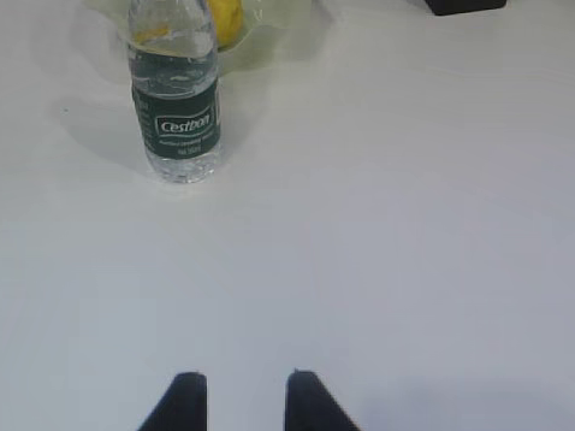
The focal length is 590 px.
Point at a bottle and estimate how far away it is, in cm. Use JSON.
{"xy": [173, 43], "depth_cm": 36.7}
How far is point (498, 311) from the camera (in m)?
0.383
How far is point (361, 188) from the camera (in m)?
0.453
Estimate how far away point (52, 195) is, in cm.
45.8
